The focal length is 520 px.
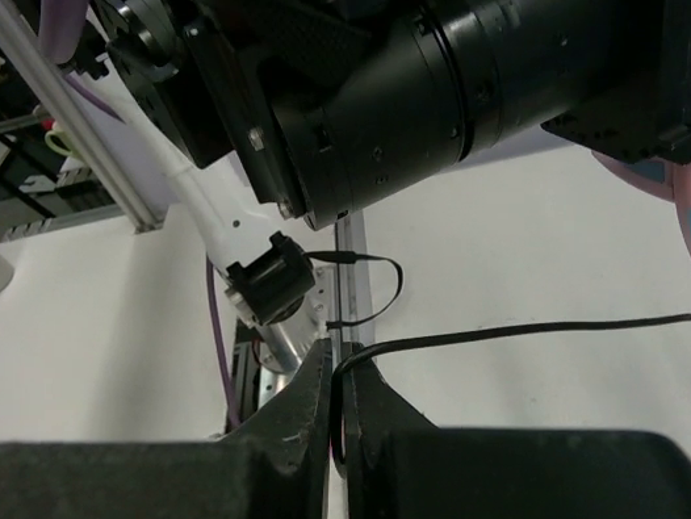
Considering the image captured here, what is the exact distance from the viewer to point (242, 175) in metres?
0.439

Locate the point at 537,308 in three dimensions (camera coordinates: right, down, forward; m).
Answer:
(0.204, 0.052, 0.548)

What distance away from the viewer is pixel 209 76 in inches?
5.29

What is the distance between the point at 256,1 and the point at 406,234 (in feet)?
1.868

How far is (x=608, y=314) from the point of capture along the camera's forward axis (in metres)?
0.524

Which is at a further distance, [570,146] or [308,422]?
[570,146]

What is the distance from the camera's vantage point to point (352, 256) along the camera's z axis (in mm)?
635

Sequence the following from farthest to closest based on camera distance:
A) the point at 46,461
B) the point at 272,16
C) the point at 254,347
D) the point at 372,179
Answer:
the point at 254,347
the point at 372,179
the point at 272,16
the point at 46,461

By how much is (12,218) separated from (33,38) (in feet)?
6.630

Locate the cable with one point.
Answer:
[547, 327]

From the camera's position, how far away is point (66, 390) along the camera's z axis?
624mm

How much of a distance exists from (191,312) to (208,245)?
0.241 metres

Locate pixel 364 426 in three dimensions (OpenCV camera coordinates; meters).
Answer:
(0.003, 0.026, 0.081)

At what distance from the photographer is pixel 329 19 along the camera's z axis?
0.109 meters

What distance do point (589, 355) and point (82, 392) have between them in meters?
0.571

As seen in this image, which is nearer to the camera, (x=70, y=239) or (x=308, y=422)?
(x=308, y=422)

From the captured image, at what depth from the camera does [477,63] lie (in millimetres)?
128

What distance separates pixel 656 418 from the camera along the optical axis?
0.448 m
